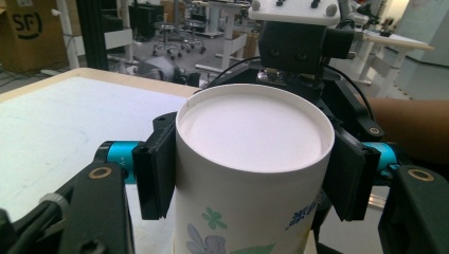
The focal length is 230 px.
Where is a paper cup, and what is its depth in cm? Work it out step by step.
Pixel: (254, 133)
Edges: (177, 168), (325, 171)
Size in pixels = √((325 − 177)² + (171 − 168)²) = 148 px
Actual size ≈ 5.3 cm
Distance from the camera = focal length × actual size / size in pixels = 230 × 5.3 / 148 = 8.2 cm
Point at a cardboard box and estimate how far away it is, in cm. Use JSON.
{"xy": [33, 52], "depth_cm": 202.2}
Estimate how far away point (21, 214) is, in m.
0.22
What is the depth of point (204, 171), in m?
0.08
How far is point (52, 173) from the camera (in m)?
0.27
